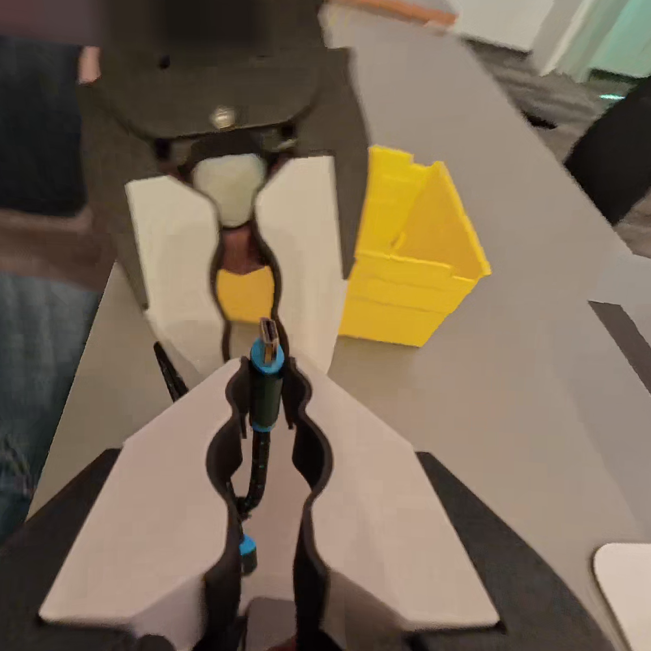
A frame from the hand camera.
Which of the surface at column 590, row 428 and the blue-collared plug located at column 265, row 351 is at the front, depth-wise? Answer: the blue-collared plug located at column 265, row 351
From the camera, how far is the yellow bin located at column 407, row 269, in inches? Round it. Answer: about 16 in
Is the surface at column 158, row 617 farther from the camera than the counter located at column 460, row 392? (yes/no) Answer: no
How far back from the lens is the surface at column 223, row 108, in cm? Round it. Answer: about 15 cm
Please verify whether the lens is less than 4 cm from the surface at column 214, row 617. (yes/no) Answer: no
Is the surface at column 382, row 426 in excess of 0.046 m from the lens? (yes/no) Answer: yes
